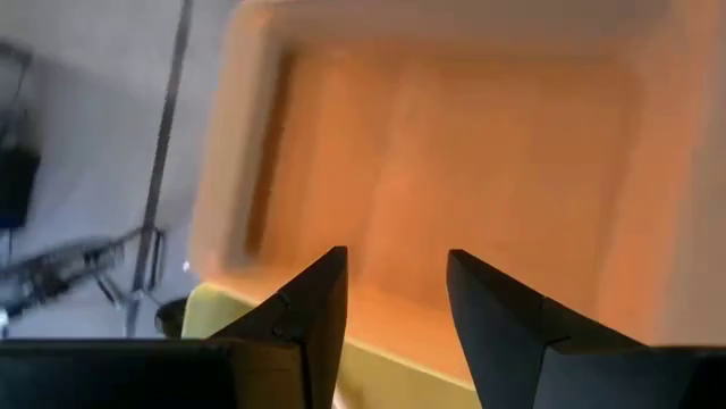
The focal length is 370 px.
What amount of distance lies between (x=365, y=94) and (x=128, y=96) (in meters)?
1.874

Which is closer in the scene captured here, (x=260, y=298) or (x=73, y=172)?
(x=260, y=298)

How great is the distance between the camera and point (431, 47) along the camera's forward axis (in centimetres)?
23.9

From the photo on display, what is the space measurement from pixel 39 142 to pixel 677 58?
269.5 centimetres

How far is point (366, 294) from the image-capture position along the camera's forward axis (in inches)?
10.13

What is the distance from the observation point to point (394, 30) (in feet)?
0.756

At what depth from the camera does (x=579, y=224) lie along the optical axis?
0.211m

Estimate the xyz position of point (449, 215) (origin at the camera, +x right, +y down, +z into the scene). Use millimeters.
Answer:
(55, 5, 242)

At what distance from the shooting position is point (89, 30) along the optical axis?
1933mm

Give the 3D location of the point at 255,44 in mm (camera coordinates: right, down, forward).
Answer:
(-78, -116, 261)

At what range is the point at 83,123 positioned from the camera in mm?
1846

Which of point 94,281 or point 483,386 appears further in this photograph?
point 94,281

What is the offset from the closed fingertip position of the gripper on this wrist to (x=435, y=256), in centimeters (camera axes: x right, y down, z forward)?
(3.6, 1.3, 13.4)

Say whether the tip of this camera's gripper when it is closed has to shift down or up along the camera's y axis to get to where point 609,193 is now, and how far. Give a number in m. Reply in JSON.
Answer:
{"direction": "up", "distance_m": 0.027}

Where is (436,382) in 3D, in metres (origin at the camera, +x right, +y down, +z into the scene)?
(0.046, 0.113, 0.239)

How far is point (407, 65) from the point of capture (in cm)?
25.9

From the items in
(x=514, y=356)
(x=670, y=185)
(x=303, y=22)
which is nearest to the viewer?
(x=514, y=356)

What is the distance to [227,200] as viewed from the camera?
10.77 inches

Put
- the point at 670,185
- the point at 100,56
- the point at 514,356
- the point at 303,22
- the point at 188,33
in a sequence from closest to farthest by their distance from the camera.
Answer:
the point at 514,356, the point at 670,185, the point at 303,22, the point at 188,33, the point at 100,56

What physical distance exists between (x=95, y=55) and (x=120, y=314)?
1322mm

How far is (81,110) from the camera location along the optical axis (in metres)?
1.863

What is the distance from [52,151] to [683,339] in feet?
8.452

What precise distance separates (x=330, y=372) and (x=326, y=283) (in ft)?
0.068

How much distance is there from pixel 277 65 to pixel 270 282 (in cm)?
16.3

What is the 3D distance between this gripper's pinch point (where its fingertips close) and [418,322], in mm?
132

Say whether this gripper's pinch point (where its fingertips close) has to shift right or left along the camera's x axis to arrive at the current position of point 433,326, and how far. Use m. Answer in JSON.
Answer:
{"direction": "right", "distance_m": 0.032}
